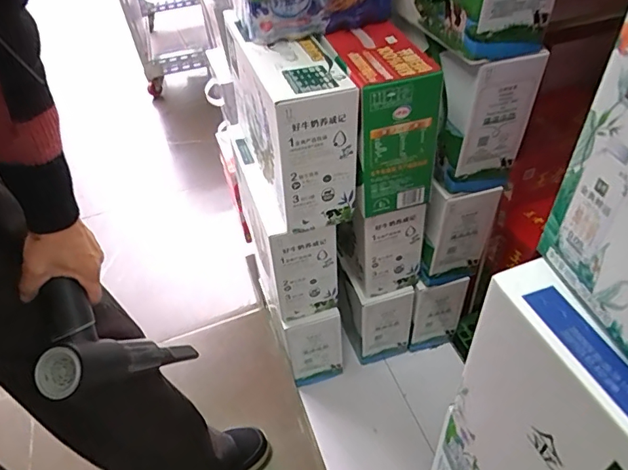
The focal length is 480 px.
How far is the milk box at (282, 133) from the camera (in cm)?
72.8
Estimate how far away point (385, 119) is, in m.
0.644
